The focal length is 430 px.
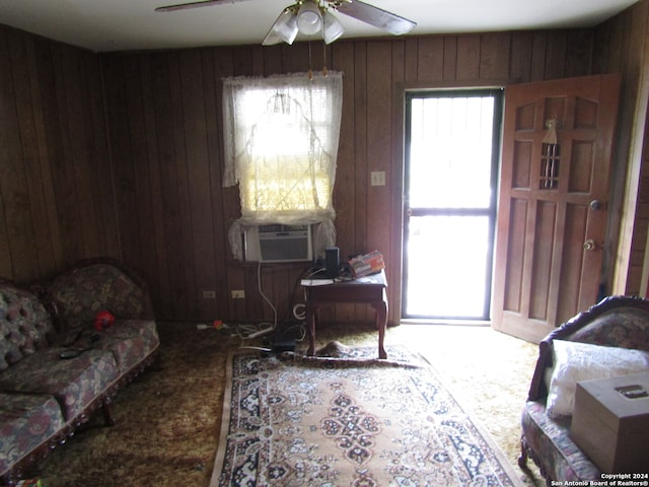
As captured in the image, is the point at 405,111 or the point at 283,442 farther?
the point at 405,111

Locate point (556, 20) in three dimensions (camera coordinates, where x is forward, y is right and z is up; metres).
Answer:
(2.91, 1.59, 1.52)

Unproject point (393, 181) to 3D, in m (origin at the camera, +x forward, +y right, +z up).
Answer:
(3.43, 0.56, 0.50)

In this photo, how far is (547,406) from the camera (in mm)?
1805

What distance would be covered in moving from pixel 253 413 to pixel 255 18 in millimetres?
2438

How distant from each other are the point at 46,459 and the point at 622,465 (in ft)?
8.19

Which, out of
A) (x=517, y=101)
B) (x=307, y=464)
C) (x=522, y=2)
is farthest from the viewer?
(x=517, y=101)

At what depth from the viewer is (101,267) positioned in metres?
3.02

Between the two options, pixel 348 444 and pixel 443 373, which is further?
pixel 443 373

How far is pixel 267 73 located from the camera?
3.36 meters

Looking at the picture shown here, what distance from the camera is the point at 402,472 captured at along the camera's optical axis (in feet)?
6.42

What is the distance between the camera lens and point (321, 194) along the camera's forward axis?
3.44 m

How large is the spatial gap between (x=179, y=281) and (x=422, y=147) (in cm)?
239

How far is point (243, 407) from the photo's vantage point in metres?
2.49

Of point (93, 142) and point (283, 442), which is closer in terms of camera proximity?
point (283, 442)

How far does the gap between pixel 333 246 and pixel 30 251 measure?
84.6 inches

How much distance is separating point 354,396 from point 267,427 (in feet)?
1.85

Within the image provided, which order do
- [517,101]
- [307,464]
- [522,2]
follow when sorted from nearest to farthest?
1. [307,464]
2. [522,2]
3. [517,101]

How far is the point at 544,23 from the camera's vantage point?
2975 millimetres

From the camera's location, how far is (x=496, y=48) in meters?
3.18

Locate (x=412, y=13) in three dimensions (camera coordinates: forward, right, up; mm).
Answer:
(2729, 563, 1473)

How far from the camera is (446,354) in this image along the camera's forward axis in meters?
3.14

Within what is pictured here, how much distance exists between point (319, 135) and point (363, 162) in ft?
1.36
